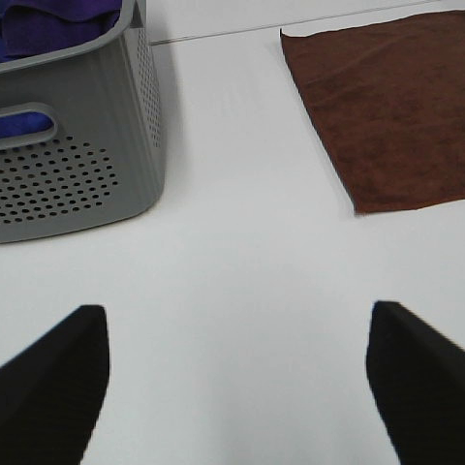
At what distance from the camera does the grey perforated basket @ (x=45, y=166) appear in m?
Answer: 0.390
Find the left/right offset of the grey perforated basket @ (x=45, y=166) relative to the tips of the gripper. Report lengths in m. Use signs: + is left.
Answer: 0.151
